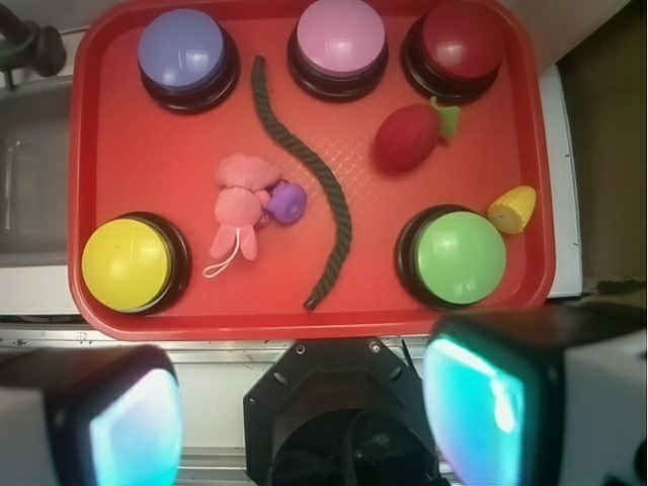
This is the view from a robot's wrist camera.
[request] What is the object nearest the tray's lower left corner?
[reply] A yellow push button
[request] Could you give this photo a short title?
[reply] Colourful buttons and toys on a tray
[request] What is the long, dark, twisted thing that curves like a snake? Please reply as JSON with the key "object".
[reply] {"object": "rope"}
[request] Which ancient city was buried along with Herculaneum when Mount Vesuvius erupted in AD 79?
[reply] Pompeii was buried along with Herculaneum in that eruption.
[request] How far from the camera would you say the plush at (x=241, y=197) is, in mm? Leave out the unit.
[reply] 250
